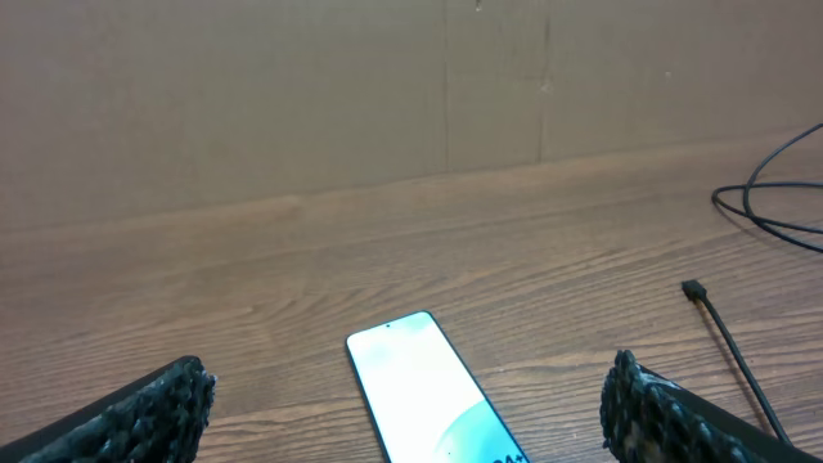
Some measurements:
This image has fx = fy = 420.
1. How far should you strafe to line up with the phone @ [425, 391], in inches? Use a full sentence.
The off-center distance of the phone @ [425, 391] from the gripper centerline is 0.3 in to the right.
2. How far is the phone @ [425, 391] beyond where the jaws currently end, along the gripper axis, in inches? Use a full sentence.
The remaining forward travel before the fingers are even with the phone @ [425, 391] is 5.4 in.
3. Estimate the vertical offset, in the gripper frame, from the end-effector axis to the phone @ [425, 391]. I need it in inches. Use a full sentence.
The vertical component of the phone @ [425, 391]'s offset from the gripper axis, in the wrist image, is 6.0 in down.
